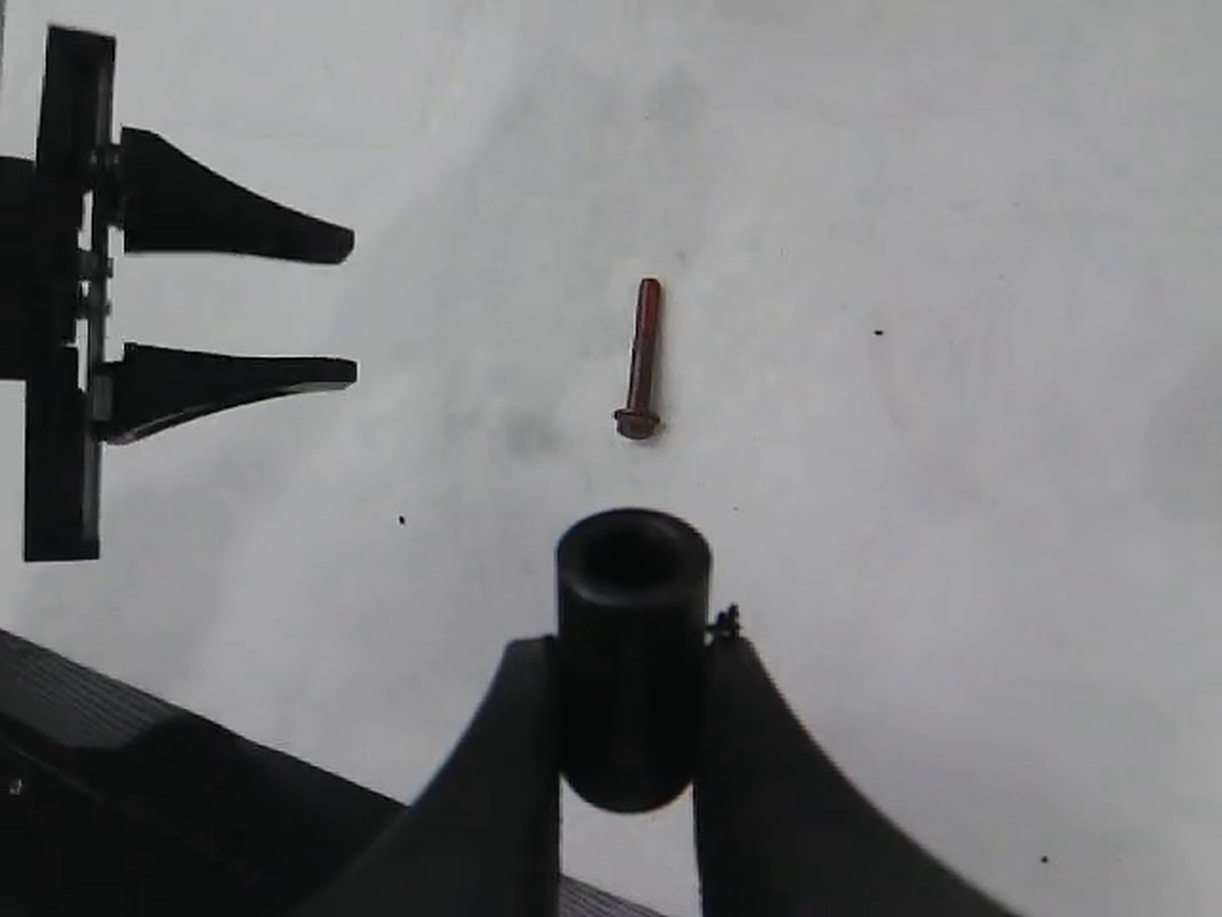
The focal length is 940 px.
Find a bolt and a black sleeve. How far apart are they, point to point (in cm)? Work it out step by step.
Bolt: at (640, 356), depth: about 42.7 cm
Black sleeve: at (632, 572), depth: about 11.1 cm
Offset in the image plane: about 4.7 cm
Depth offset = 42.7 - 11.1 = 31.6 cm
Total distance = sqrt(offset in the image plane^2 + depth offset^2) = sqrt(4.7^2 + 31.6^2) = 31.9 cm
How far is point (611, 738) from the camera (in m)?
0.105
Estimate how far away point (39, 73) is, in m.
0.645
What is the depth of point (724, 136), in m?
0.445
